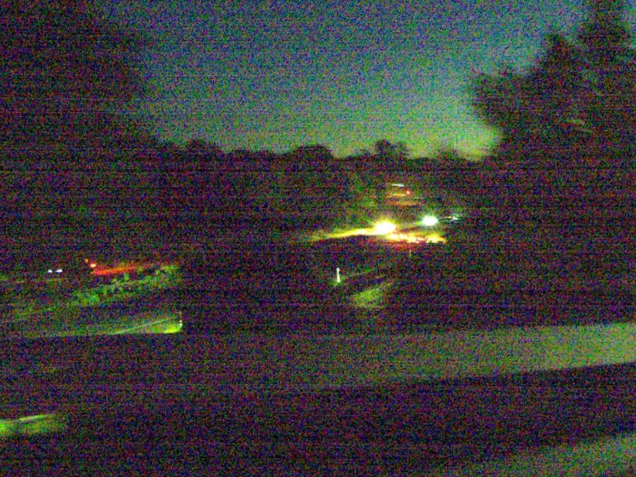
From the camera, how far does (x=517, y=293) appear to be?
42.7 ft

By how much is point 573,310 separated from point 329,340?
5710 mm

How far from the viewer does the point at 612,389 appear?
360cm

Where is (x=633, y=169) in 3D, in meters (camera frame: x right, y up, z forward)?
(4.71, 1.00, 12.26)

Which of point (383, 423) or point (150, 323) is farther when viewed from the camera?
point (150, 323)

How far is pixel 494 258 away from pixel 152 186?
30.9 feet

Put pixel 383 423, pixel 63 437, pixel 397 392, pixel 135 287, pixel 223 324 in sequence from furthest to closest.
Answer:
pixel 135 287
pixel 223 324
pixel 397 392
pixel 383 423
pixel 63 437

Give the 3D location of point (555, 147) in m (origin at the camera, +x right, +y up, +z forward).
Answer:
(3.61, 1.34, 12.36)

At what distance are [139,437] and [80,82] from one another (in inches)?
392

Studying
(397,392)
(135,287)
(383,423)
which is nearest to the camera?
(383,423)

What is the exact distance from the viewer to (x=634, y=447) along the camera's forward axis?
4761mm

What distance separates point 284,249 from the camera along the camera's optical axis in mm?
23595

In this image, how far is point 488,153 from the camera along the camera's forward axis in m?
13.1

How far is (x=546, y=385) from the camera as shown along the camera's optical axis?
328cm

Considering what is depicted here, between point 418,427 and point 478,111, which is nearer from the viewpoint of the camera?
point 418,427

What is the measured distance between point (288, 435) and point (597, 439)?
3810 millimetres

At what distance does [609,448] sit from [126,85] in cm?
888

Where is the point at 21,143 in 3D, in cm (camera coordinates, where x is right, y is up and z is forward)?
(-384, 118, 948)

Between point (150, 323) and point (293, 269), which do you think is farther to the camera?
point (150, 323)

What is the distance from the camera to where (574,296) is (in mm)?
11976

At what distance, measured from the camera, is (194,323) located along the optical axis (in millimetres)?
22430

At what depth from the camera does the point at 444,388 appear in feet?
10.0

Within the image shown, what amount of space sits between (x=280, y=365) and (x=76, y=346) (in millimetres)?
19673
